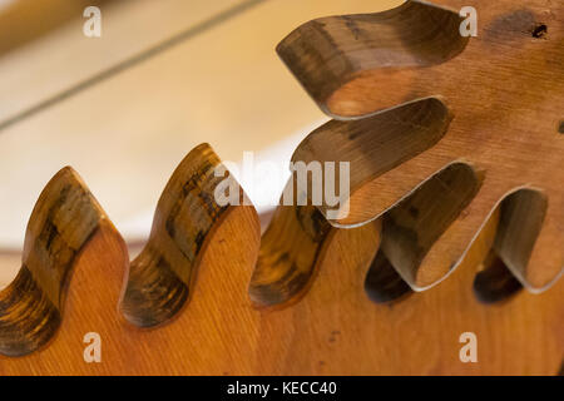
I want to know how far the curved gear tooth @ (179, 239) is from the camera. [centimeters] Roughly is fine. Roughly 50 cm.
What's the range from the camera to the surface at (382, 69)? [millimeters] Roughly 459 mm.
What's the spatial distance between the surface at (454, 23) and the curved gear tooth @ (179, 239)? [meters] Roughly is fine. Roughly 0.14 m.
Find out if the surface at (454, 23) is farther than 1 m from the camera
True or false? False.
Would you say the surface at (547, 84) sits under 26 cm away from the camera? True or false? False.
